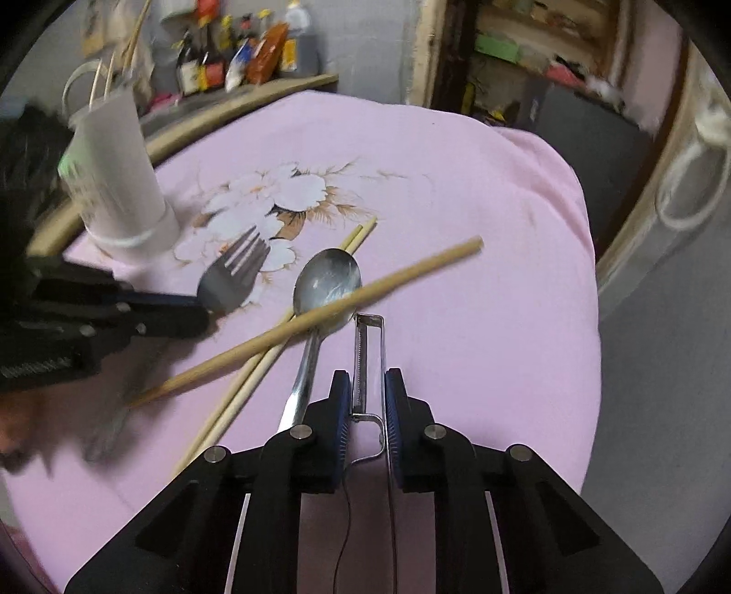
The nearer to the camera, of the surface at 376,218 and the surface at 236,411, is the surface at 236,411.
The surface at 338,193 appears at a camera distance of 214 millimetres.
The distance between the lens and the surface at 294,214 is 197 millimetres.
Of the surface at 403,327 and the surface at 493,391, the one farther from the camera is the surface at 403,327.
Measured from the camera, the surface at 505,341 is 139 millimetres away.
A straight line from the surface at 236,411 to the surface at 376,218 would be 156 millimetres long.
As the crow flies, the surface at 403,327 to the surface at 505,341 is 58 millimetres.
